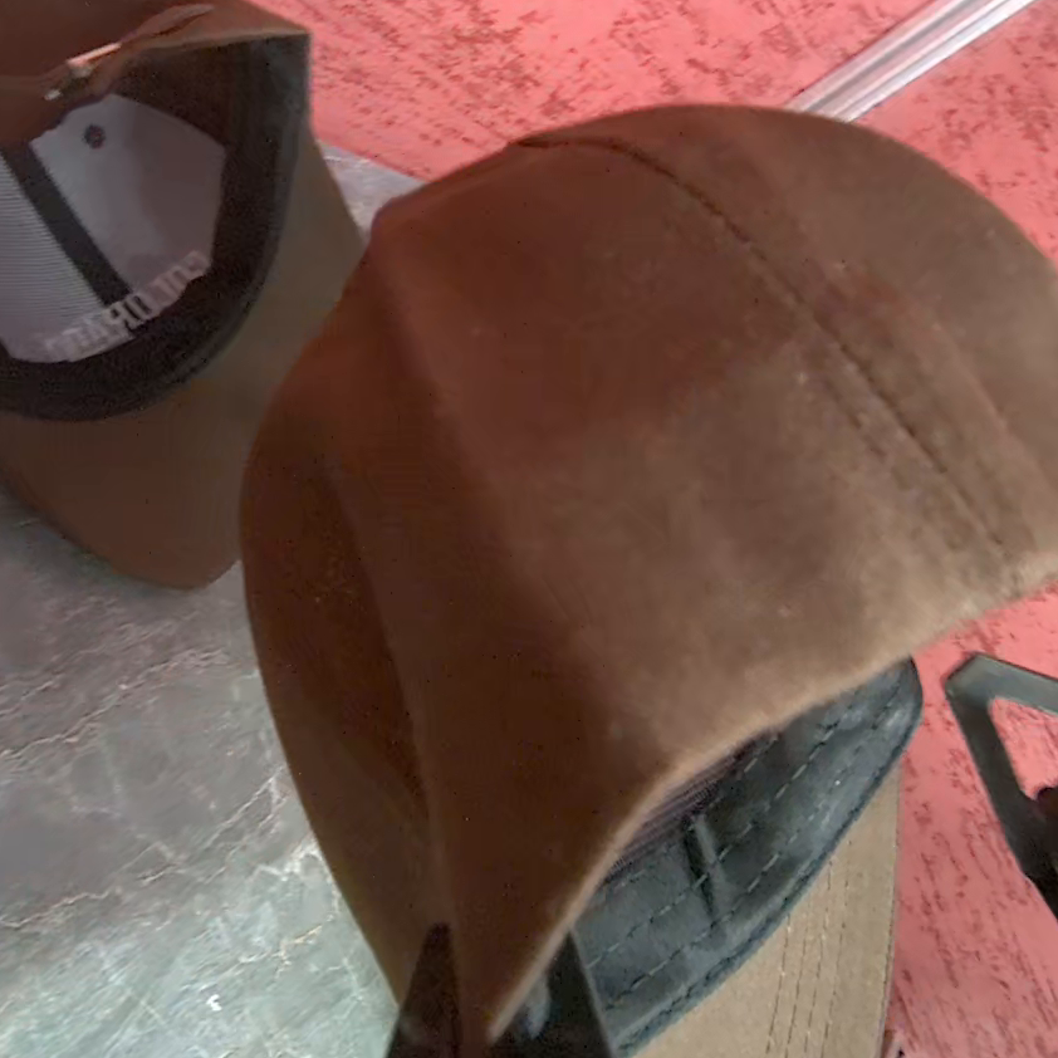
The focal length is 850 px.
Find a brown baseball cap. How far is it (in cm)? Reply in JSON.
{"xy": [699, 412], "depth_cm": 8.1}
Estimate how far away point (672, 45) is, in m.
0.621
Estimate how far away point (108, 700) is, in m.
0.316
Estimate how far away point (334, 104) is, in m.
0.552
